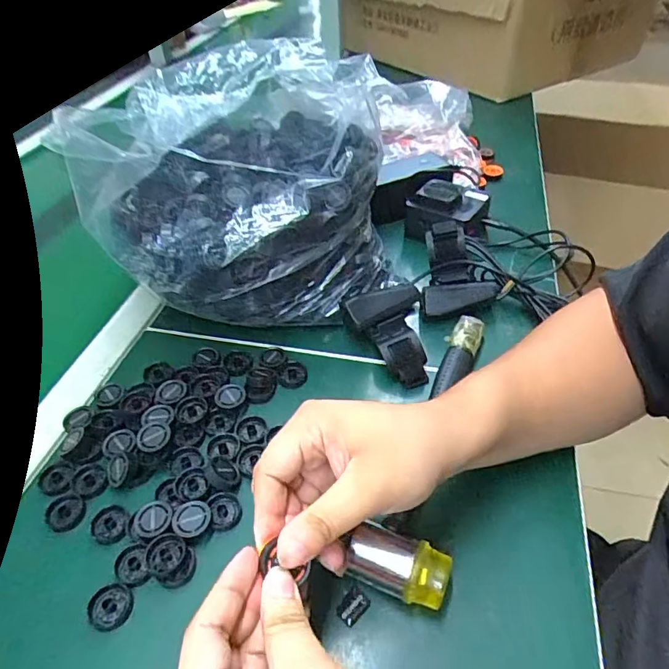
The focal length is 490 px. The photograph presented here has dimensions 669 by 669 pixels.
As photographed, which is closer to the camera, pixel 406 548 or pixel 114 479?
pixel 406 548

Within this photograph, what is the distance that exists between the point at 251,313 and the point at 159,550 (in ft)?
0.655

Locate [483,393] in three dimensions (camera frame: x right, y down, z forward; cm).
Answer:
(9.2, 3.7, 30.3)

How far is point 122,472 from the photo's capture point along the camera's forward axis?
0.361 meters

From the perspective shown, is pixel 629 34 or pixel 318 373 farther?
pixel 629 34

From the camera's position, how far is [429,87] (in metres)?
0.672

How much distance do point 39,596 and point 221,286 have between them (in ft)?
0.786

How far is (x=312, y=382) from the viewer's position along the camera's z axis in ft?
1.415

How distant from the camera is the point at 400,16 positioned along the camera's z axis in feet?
2.945

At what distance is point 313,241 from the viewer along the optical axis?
0.403 meters

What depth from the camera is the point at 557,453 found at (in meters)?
0.348

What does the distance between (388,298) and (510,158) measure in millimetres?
708

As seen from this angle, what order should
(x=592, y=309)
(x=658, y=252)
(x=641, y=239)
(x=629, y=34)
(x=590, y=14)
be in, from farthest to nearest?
(x=641, y=239) → (x=629, y=34) → (x=590, y=14) → (x=592, y=309) → (x=658, y=252)

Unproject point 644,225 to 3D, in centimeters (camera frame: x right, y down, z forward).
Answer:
(82.8, -29.1, 132.1)

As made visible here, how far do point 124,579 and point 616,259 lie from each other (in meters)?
1.443

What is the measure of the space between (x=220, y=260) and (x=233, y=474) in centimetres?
16.0

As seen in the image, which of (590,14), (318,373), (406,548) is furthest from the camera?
(590,14)

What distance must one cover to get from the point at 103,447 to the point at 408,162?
0.456m

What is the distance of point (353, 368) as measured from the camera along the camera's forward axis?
44.4cm

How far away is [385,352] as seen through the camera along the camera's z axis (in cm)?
42.2

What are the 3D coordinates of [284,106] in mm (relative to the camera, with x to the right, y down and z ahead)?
(-49, -221, 480)

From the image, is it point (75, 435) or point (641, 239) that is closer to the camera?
point (75, 435)

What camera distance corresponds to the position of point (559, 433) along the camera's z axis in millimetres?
343
